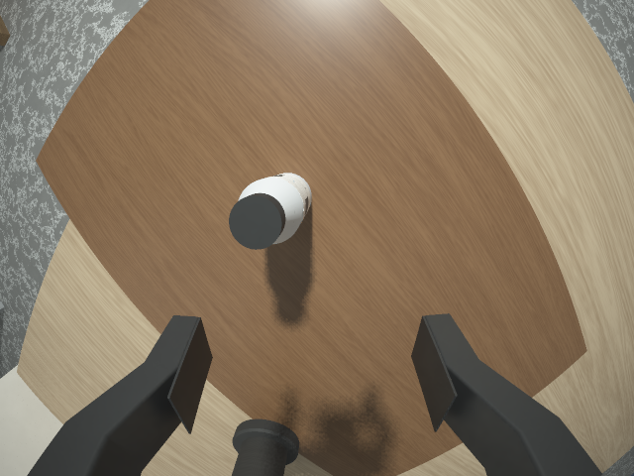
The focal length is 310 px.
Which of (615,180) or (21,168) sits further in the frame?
(21,168)

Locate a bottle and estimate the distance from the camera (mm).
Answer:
[266,212], 164 mm

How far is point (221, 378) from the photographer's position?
336 mm

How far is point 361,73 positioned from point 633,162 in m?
0.360

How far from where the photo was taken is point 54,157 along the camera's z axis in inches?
11.06

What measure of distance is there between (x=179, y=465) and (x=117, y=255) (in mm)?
390

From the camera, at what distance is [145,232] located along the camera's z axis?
0.296 metres

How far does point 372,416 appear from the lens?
1.107ft

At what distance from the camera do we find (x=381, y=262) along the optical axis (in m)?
0.287

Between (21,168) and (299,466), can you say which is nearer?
(299,466)

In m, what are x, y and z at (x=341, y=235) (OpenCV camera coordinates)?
(0.022, -0.002, 0.283)

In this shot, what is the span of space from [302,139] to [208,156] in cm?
9.0

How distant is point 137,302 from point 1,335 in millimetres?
2213

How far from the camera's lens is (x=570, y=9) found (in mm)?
199

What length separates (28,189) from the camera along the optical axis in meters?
0.964

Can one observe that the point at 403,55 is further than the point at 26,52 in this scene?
No

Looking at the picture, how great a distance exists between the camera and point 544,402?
0.326 metres

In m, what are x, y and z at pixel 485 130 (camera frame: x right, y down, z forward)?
(0.158, -0.100, 0.249)
